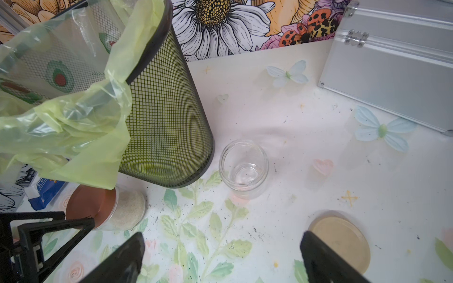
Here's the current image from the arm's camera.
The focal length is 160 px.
<question>Is the separation between the beige lid at pixel column 342, row 236 and the tool tip below 590 millimeters? Reply YES or NO.</question>
<answer>YES</answer>
